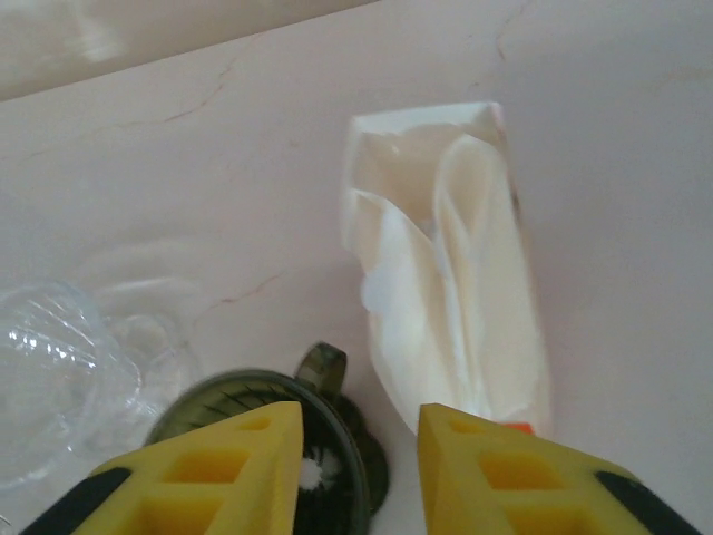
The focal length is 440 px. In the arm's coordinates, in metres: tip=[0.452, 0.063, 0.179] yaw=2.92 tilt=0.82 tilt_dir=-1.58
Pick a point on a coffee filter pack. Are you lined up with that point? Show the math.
Coffee filter pack: pixel (446, 278)
Going straight down, the gripper lands at: (408, 421)
Gap right in the picture ≈ 0.019 m
Gap up in the picture ≈ 0.048 m
Picture right, in the arm's axes = (cos(yaw), sin(yaw)) = (cos(2.92), sin(2.92)) = (-0.976, 0.220)
Picture up, in the arm's axes = (-sin(yaw), cos(yaw)) = (-0.220, -0.976)
Move = gap right × picture right + gap up × picture up = 0.019 × (-0.976, 0.220) + 0.048 × (-0.220, -0.976) = (-0.029, -0.043) m
New position = tip + move = (0.452, 0.063) + (-0.029, -0.043) = (0.423, 0.020) m
Distance to move = √((-0.029)² + (-0.043)²) = 0.052 m
Lined up (within 0.02 m)? 0.052 ≥ 0.02, so no
